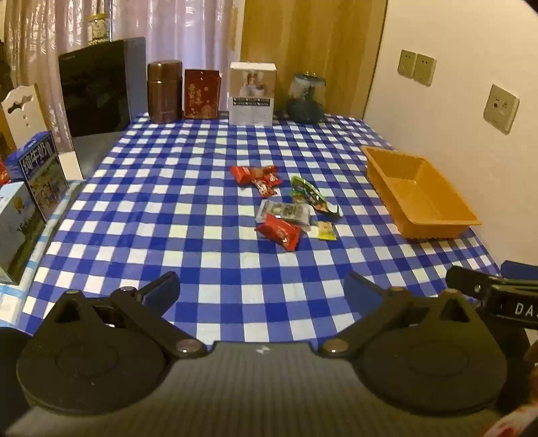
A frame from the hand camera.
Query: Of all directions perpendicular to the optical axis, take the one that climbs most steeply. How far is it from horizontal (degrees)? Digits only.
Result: 49
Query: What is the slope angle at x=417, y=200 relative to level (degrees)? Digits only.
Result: 1
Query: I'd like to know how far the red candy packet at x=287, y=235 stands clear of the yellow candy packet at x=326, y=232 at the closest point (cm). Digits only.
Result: 3
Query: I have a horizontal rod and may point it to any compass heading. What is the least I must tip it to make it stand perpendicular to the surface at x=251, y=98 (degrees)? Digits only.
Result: 1
